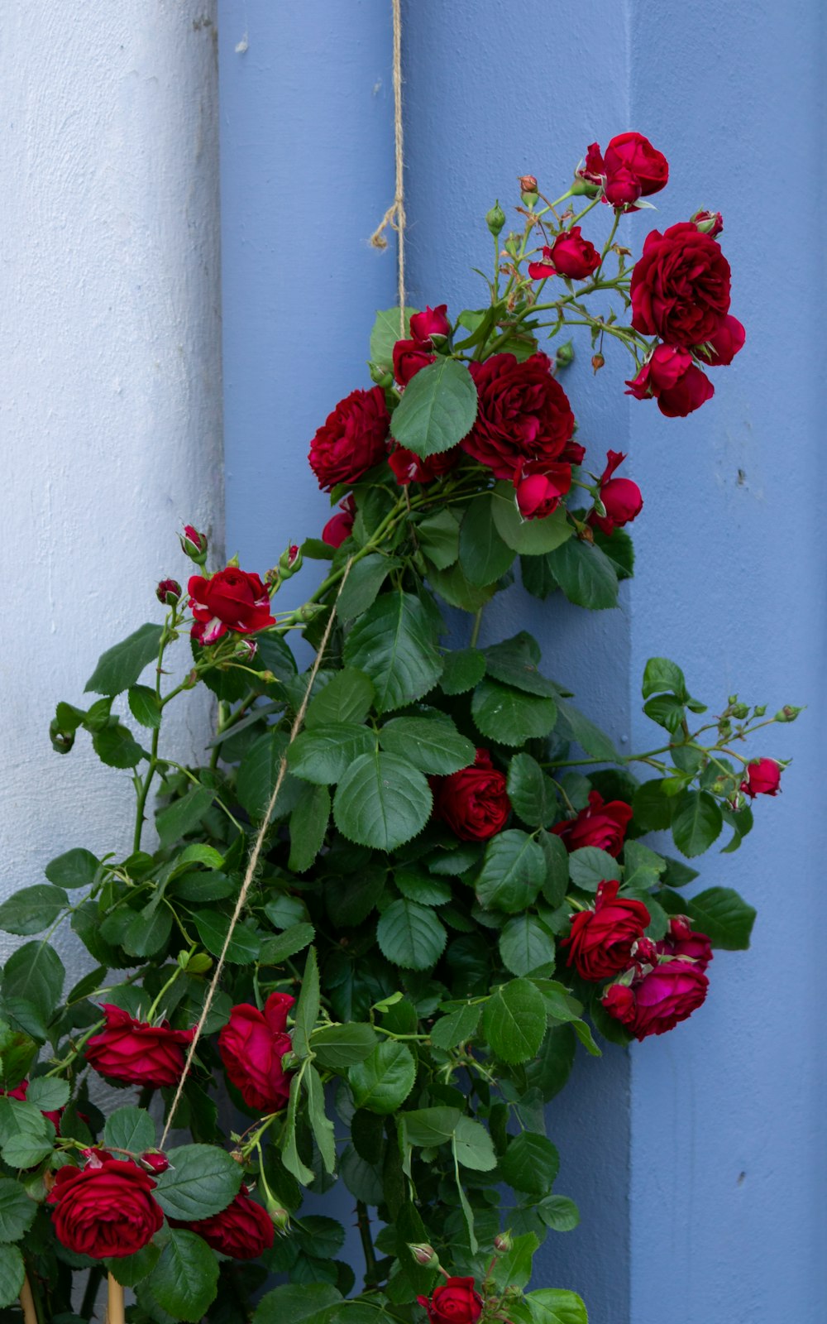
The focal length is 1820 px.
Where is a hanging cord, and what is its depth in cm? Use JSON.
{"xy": [251, 860], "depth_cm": 114.5}
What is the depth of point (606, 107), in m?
1.268
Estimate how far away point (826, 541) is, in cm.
149.0
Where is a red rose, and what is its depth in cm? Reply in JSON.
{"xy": [518, 414], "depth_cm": 114.6}
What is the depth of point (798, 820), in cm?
146.3
